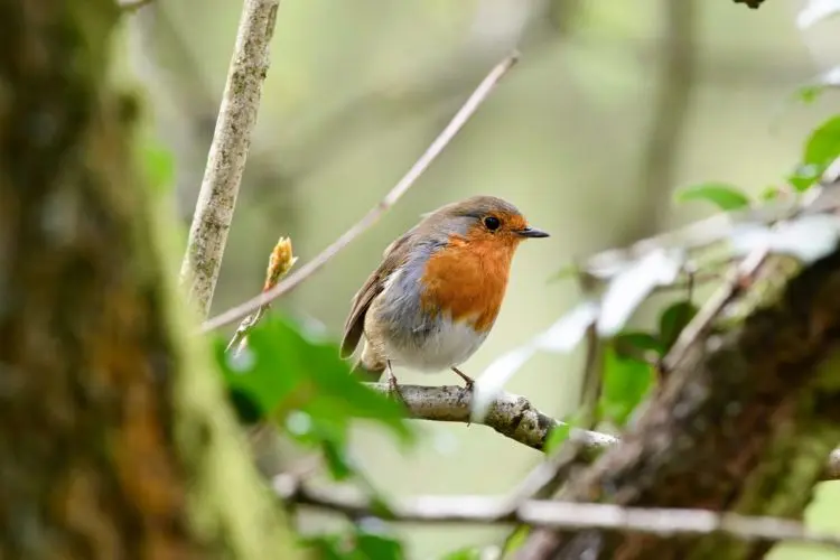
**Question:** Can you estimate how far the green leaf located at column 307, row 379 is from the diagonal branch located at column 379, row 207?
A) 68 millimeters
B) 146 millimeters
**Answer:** B)

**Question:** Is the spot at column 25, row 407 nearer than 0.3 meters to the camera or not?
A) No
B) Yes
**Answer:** A)

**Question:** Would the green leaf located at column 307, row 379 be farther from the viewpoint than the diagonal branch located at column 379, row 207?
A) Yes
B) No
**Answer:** B)

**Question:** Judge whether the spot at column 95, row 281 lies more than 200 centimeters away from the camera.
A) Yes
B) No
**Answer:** B)

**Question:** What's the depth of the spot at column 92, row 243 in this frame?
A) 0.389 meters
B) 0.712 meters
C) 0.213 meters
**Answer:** B)

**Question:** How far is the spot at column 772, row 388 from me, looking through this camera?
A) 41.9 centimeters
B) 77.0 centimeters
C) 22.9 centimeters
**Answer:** B)

